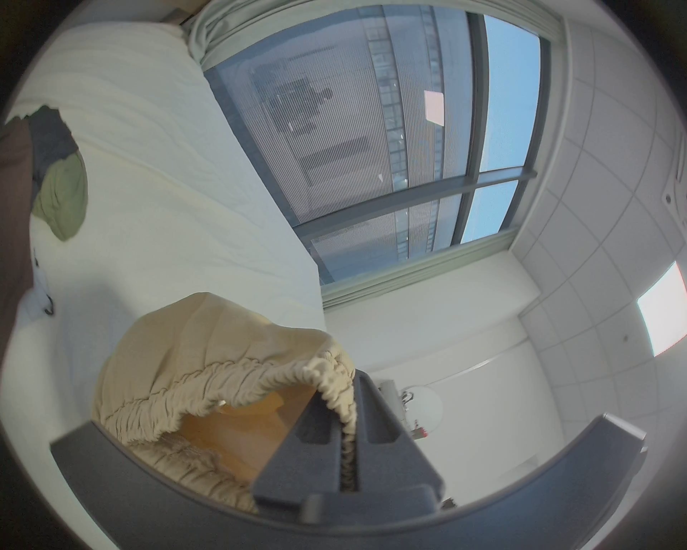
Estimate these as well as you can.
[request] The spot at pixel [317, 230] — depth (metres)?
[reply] 1.435 metres
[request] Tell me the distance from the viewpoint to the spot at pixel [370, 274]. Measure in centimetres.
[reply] 190.2 centimetres
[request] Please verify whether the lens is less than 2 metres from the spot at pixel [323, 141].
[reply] yes
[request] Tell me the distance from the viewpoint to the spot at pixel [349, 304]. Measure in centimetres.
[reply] 221.8 centimetres
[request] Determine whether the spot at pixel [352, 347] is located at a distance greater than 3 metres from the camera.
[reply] no
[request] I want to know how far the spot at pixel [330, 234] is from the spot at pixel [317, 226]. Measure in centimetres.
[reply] 13.6 centimetres
